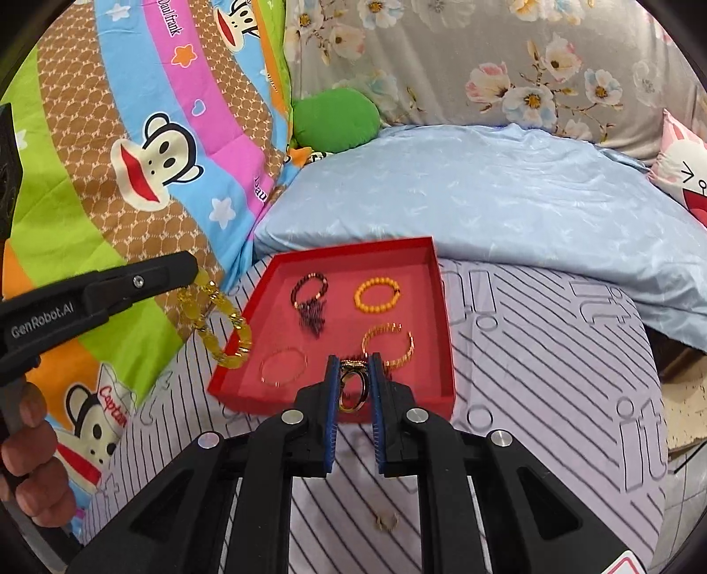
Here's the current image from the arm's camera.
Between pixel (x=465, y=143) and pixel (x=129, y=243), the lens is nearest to pixel (x=129, y=243).
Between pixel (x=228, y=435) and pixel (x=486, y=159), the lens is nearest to pixel (x=228, y=435).
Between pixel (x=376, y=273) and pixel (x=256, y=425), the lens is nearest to pixel (x=256, y=425).
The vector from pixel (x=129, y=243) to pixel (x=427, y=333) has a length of 0.452 meters.
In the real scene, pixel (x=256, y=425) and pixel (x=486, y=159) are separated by 0.763 meters, point to point.
